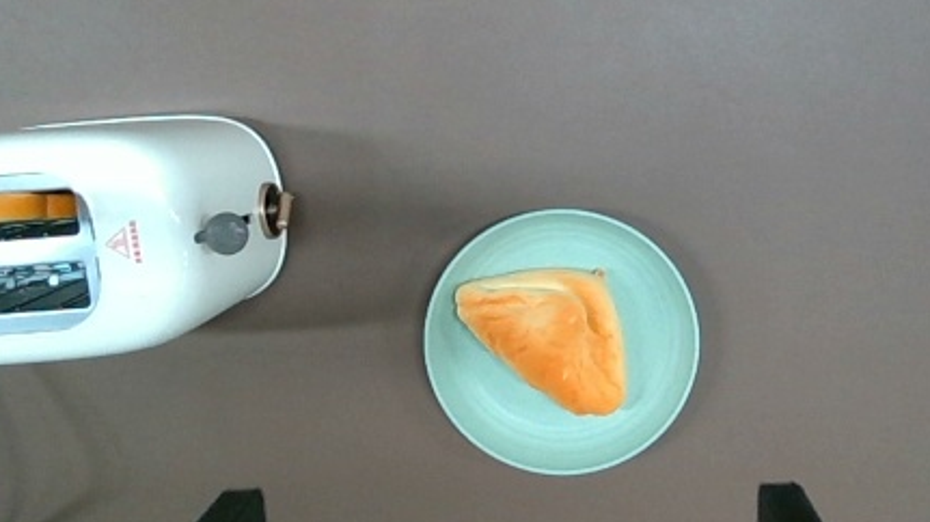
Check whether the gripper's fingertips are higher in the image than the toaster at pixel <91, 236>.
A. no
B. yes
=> A
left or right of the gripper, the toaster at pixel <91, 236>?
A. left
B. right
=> A
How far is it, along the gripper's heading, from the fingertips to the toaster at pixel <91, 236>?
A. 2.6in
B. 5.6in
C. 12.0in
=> C
